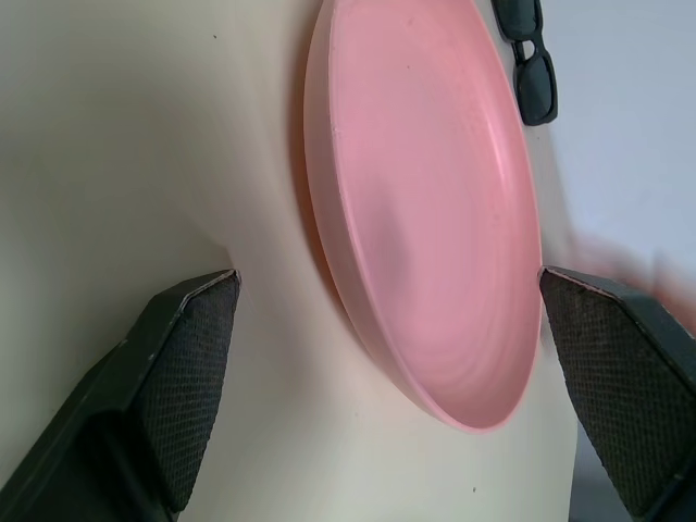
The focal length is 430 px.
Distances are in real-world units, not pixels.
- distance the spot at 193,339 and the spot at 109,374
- About 1.5 cm apart.
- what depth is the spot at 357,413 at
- Estimated at 14.5 cm.
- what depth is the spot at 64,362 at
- That's 7.7 cm.
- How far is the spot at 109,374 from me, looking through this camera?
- Its depth is about 6.0 cm.
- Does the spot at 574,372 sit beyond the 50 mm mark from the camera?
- yes
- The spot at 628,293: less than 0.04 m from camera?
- no
